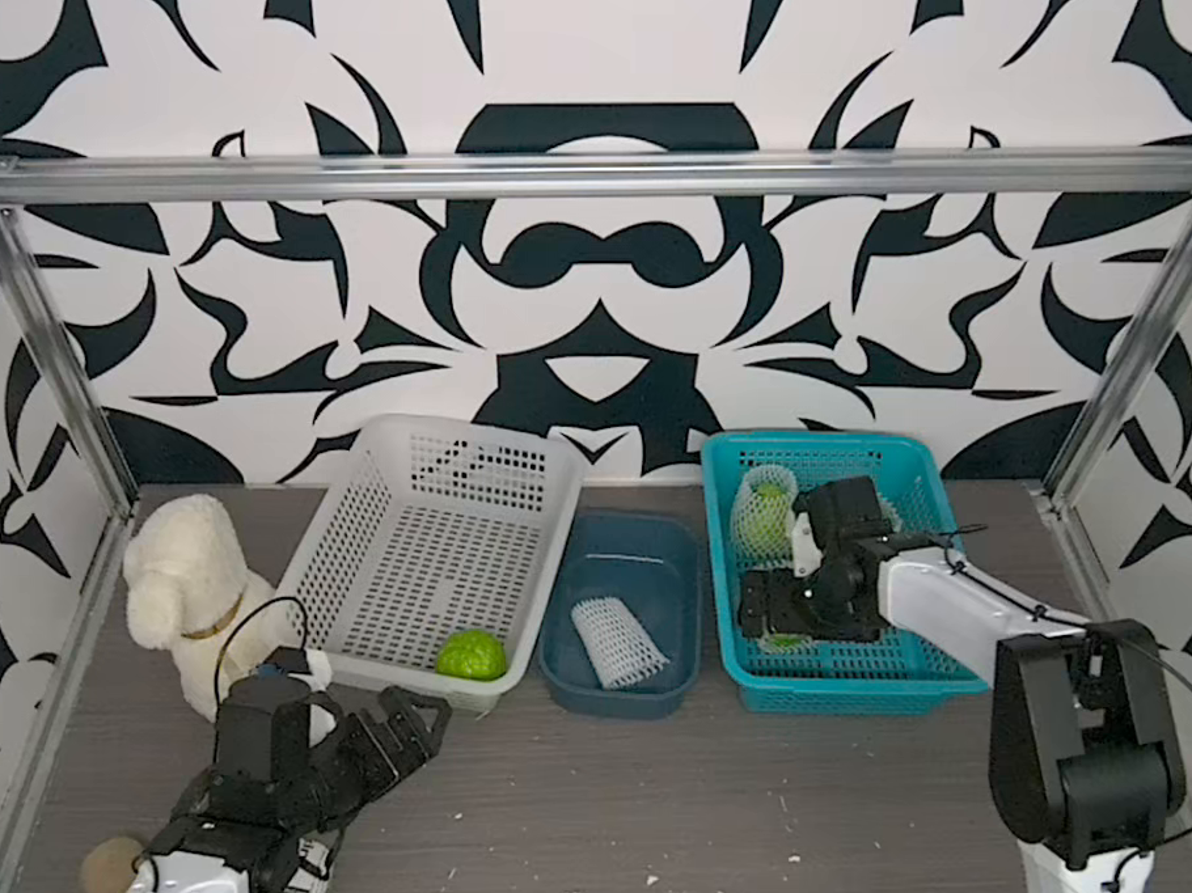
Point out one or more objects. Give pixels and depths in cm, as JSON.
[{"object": "dark blue plastic tub", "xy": [654, 562], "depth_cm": 115.3}]
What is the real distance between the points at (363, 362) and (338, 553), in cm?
22.4
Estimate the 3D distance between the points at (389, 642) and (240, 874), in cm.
48.7
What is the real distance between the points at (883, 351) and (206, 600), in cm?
78.7
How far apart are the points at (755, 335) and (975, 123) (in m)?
0.289
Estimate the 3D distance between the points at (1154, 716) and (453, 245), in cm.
76.6
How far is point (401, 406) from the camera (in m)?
1.171
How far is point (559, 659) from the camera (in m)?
1.057
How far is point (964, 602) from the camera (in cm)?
68.9
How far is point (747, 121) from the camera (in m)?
0.928
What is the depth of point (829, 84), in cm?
89.7
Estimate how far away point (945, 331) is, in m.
1.115
